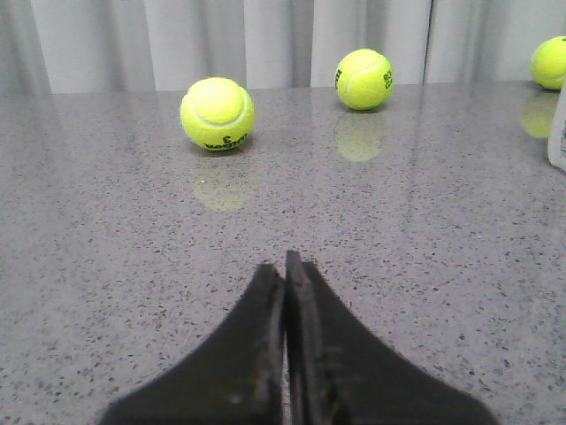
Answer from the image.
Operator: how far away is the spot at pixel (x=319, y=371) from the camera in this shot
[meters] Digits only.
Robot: 0.072
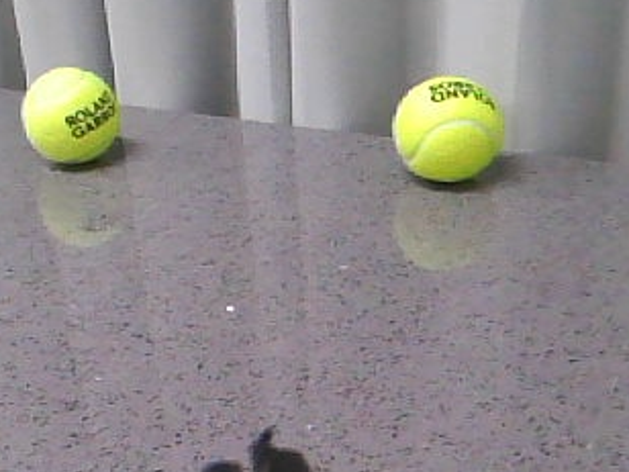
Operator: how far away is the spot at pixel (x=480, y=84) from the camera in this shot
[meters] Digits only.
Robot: 0.703
